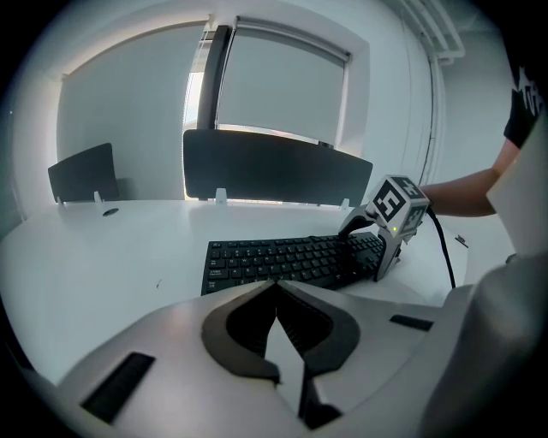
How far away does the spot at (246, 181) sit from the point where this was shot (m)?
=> 0.431 m
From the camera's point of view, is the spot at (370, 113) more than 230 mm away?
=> yes
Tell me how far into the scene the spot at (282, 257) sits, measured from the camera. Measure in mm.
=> 214 mm
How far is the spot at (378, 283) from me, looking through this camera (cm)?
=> 19.8 cm
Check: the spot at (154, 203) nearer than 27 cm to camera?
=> no
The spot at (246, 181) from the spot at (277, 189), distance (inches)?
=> 4.6 in
